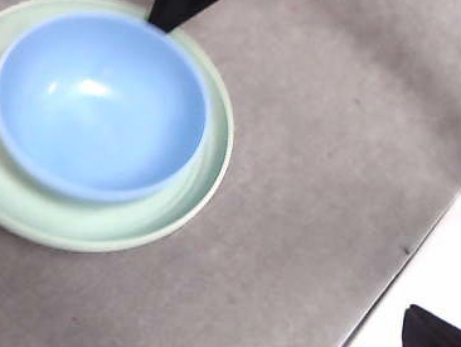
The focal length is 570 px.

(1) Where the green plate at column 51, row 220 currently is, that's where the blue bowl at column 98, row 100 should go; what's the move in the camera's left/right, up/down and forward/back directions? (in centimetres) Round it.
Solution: 2 cm left, 9 cm down, 6 cm back
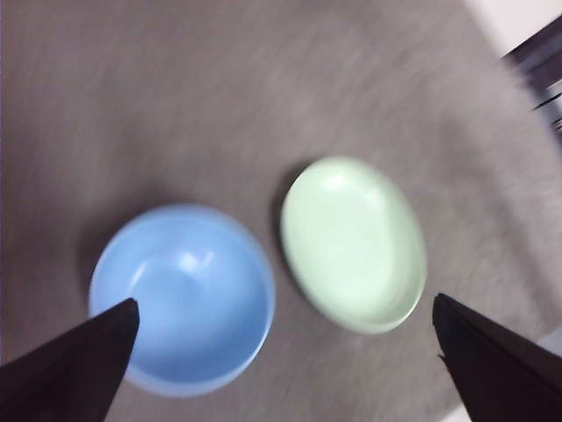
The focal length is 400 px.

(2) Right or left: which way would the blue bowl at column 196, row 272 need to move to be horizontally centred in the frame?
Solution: right
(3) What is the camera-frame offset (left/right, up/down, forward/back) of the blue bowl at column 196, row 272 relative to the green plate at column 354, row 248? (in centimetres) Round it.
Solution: 16 cm left, 1 cm down, 11 cm back
